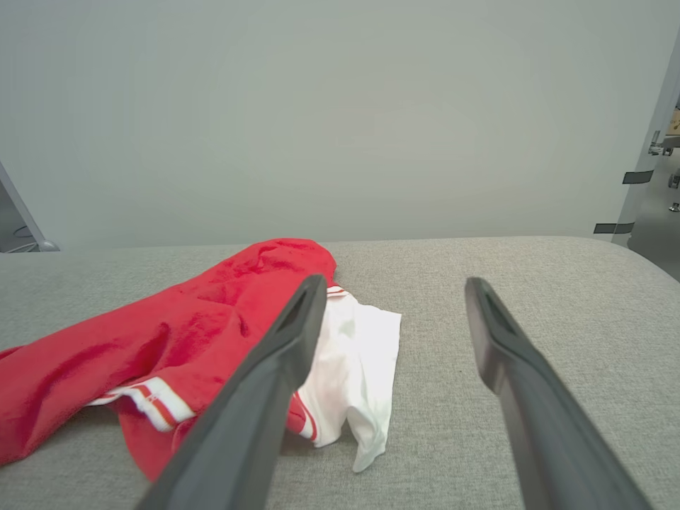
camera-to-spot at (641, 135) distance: 0.468 meters
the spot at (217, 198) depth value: 0.679 meters
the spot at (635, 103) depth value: 0.448 meters
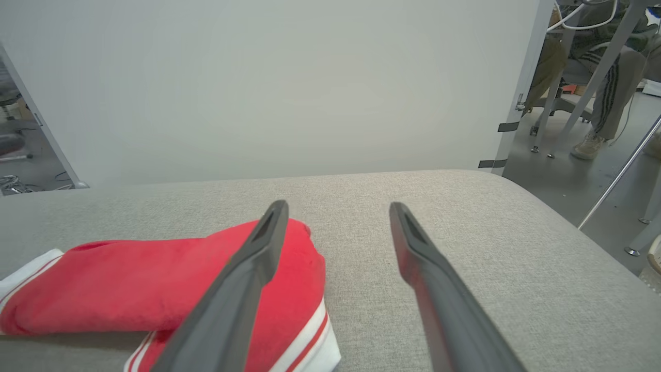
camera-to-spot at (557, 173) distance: 1.180 meters
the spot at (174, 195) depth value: 0.398 meters
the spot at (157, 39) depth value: 0.522 meters
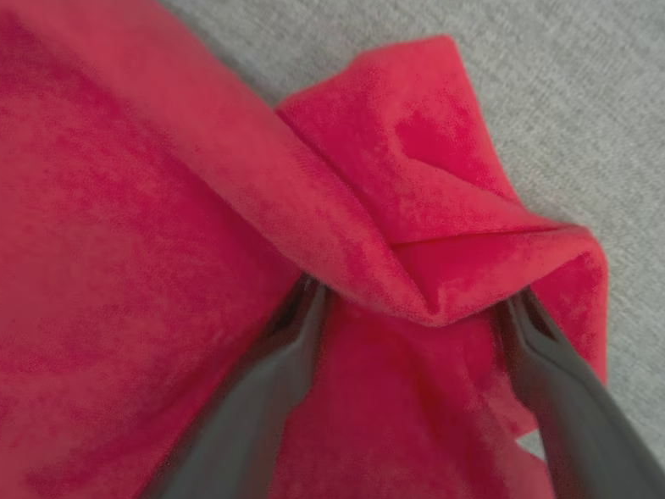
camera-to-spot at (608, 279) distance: 0.100 meters
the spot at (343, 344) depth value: 0.098 meters
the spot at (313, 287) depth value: 0.097 meters
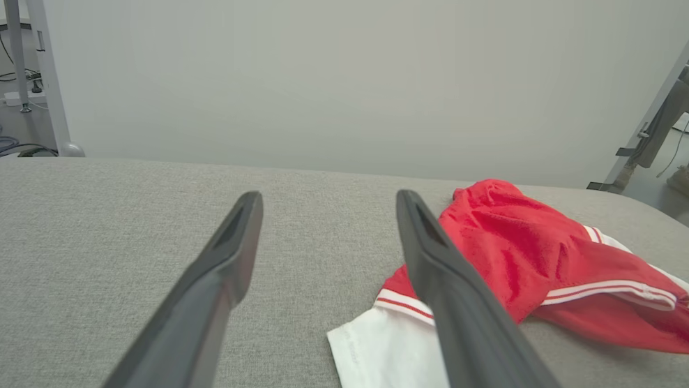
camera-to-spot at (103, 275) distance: 0.246 meters
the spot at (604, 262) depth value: 0.309 meters
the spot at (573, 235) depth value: 0.361 meters
